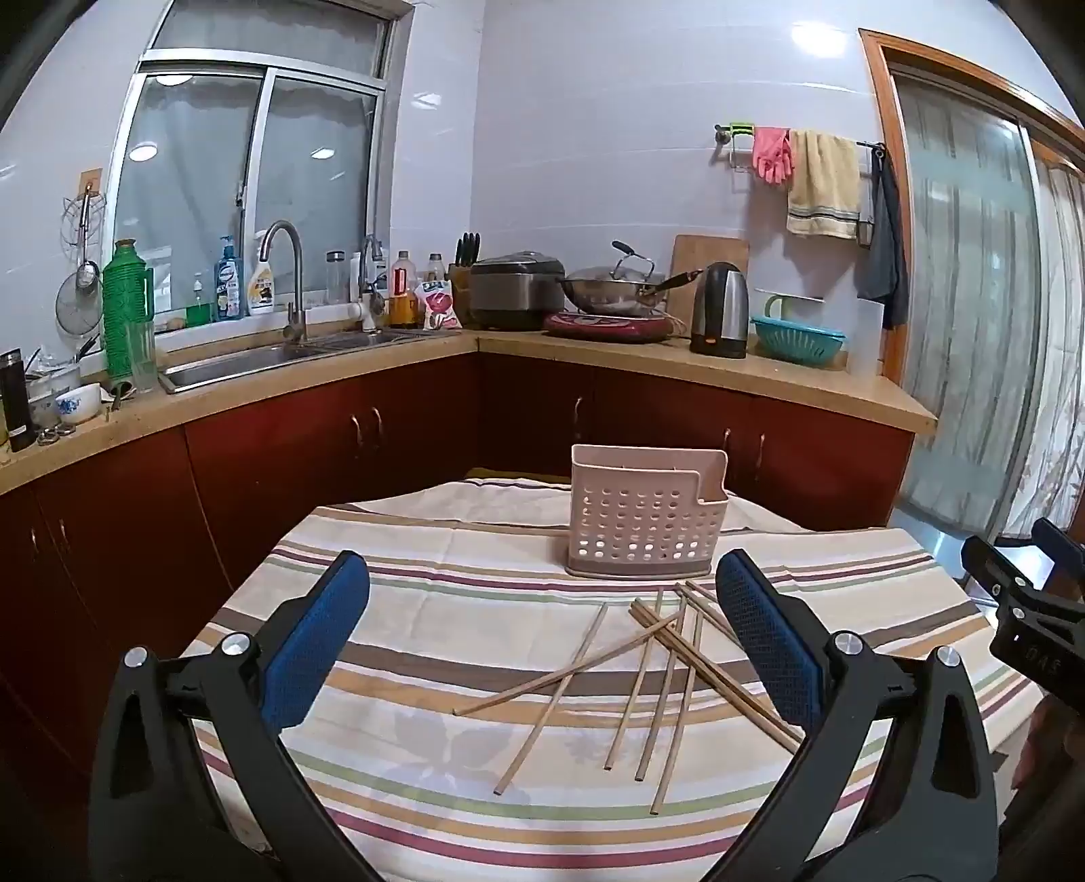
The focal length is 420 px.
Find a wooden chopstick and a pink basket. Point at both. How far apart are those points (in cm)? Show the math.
Wooden chopstick: at (506, 779), depth ≈ 23.8 cm
Pink basket: at (649, 509), depth ≈ 44.4 cm
Gap in the image plane ≈ 23.0 cm
Depth gap = 44.4 - 23.8 = 20.6 cm
Total distance = √(gap in the image plane² + depth gap²) = √(23.0² + 20.6²) = 30.9 cm
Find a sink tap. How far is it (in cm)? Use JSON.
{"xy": [296, 313], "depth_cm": 104.9}
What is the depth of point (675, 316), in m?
1.285
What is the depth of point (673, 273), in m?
1.294
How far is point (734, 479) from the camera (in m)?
0.834
